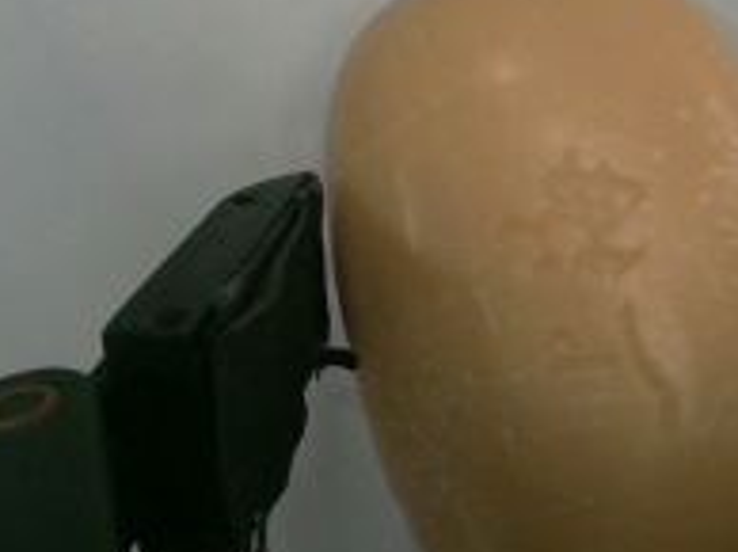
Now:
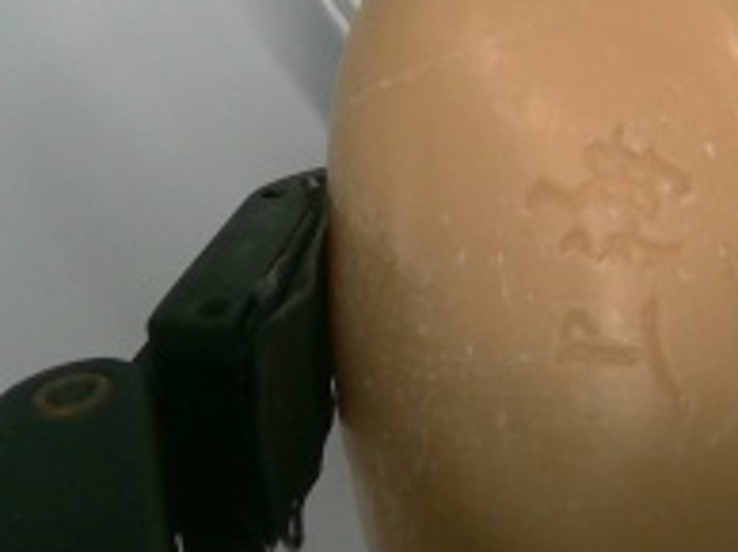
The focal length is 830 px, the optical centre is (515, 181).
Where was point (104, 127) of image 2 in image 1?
out of view
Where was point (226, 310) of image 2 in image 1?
on the gripper
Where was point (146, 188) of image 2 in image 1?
out of view
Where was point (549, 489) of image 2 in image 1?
moved
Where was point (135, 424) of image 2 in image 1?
on the gripper
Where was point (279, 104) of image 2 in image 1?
out of view
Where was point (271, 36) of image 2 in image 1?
out of view
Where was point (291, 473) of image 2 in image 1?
on the gripper
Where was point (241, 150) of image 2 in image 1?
out of view
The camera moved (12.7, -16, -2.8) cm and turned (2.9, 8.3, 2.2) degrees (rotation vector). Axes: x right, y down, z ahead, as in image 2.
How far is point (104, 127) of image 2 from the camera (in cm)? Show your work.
In image 1: out of view, so can't triangulate
Depth by eye ≈ 19.3 cm
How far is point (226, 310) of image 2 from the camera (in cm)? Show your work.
In image 1: it moves with the camera, so can't triangulate
Depth by eye ≈ 7.1 cm
